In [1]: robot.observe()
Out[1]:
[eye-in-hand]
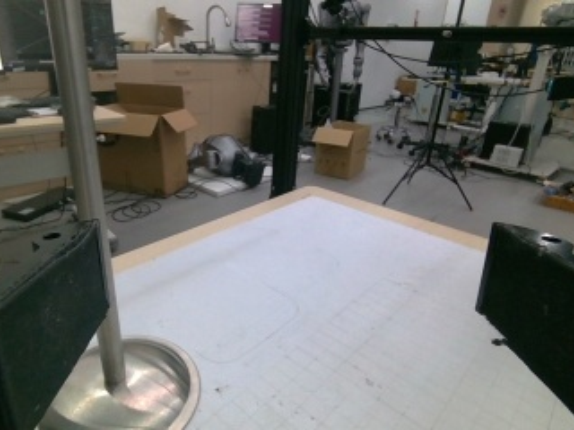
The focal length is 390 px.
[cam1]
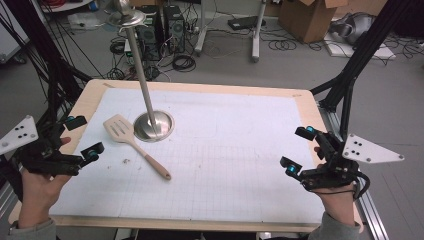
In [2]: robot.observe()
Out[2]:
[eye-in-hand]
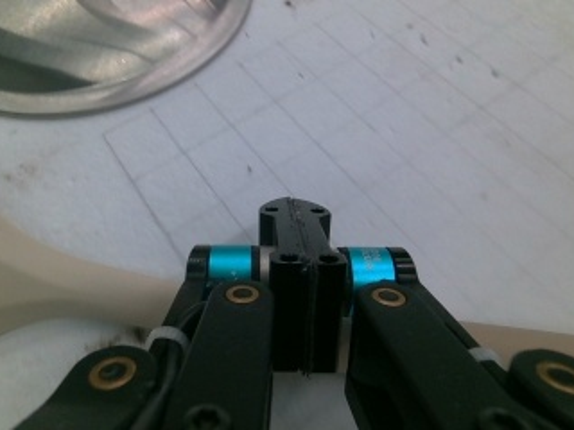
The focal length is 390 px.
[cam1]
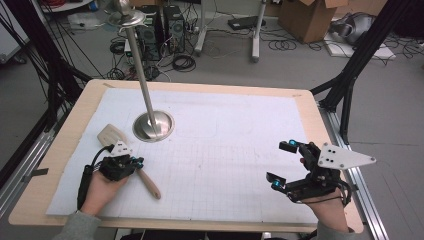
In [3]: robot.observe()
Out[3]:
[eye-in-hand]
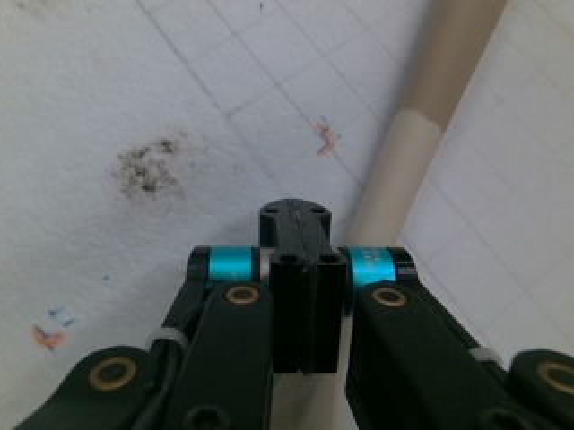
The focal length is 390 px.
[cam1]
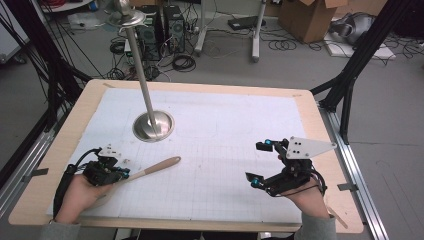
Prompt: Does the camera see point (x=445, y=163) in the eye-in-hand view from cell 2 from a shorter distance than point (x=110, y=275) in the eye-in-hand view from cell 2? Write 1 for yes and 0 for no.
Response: 0

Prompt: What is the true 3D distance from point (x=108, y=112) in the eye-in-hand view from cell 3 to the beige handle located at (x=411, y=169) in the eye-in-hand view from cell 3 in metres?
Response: 0.09

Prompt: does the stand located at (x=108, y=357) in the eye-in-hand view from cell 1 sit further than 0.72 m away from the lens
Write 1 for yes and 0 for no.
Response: 0

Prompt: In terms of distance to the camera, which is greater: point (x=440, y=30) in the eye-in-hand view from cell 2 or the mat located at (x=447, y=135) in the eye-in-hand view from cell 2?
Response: point (x=440, y=30) in the eye-in-hand view from cell 2

